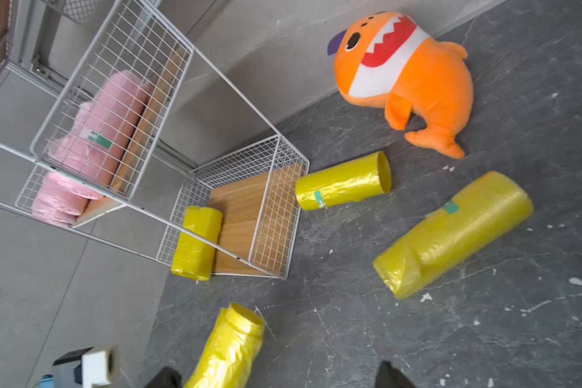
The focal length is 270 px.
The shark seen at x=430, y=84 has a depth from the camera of 31.4cm.
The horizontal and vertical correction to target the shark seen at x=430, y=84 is 16.6cm right and 8.1cm up.
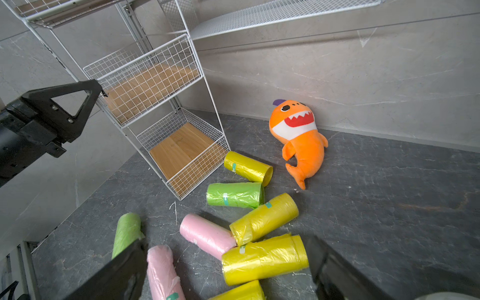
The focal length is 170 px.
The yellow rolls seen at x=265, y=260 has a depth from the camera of 28.0cm.
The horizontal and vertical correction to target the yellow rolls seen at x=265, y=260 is 5.5cm right and 19.0cm down.
